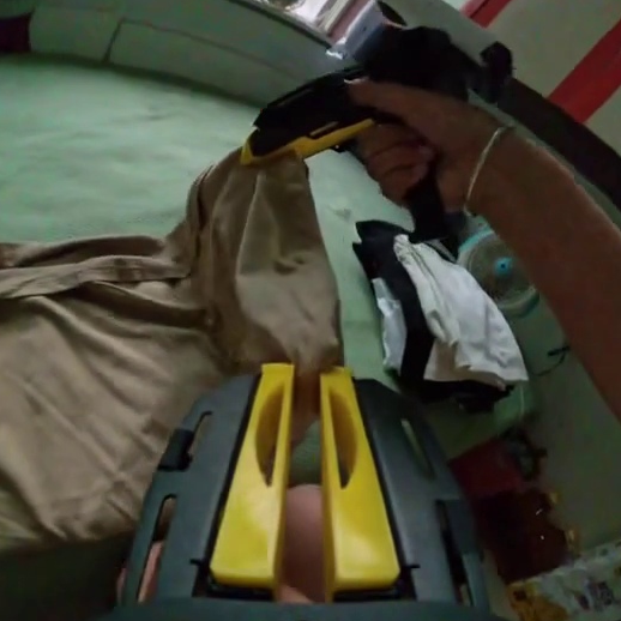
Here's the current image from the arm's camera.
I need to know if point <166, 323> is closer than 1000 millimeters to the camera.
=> Yes
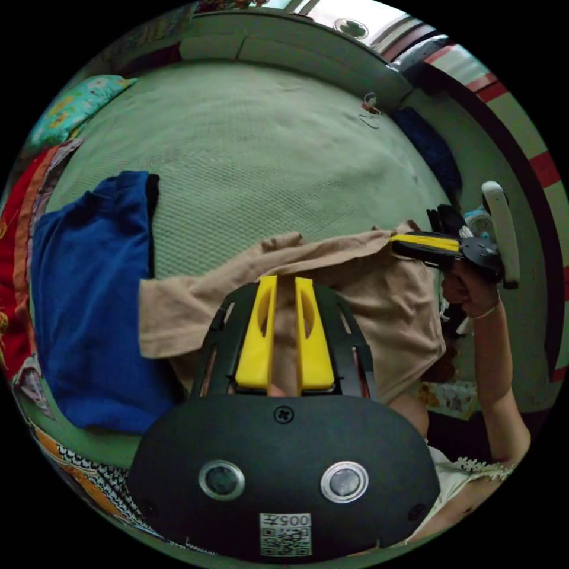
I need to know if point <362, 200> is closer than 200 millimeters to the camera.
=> No
